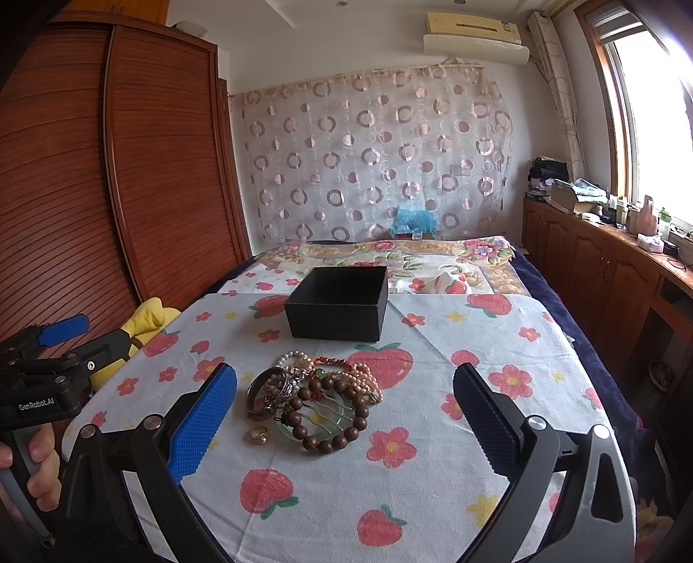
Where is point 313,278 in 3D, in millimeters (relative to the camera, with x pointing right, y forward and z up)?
(-54, 451, 23)

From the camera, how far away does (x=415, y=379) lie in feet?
0.911

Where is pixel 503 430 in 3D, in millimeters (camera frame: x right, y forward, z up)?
(48, 62, -42)

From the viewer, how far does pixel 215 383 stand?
0.294 ft

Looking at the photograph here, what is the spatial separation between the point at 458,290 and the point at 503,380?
22.75 inches

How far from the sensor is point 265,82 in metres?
1.720

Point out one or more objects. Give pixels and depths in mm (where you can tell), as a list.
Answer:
- strawberry-print cloth (433, 490): 161 mm
- wooden bead bracelet (334, 416)
- small gold ring (259, 434)
- open black box (338, 310): 337 mm

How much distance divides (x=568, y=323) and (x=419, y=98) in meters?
1.876

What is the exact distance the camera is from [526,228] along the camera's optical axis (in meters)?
1.823

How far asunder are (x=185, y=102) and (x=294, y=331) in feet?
4.156

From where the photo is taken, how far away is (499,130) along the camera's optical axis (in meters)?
1.568

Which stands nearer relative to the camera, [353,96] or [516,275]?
[516,275]

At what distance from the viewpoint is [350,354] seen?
0.333 m

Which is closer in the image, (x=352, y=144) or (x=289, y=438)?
(x=289, y=438)

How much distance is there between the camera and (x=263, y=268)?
128.2 centimetres

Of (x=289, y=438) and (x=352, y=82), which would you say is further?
(x=352, y=82)

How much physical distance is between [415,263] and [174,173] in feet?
3.949

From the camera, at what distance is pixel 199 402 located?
0.076 metres
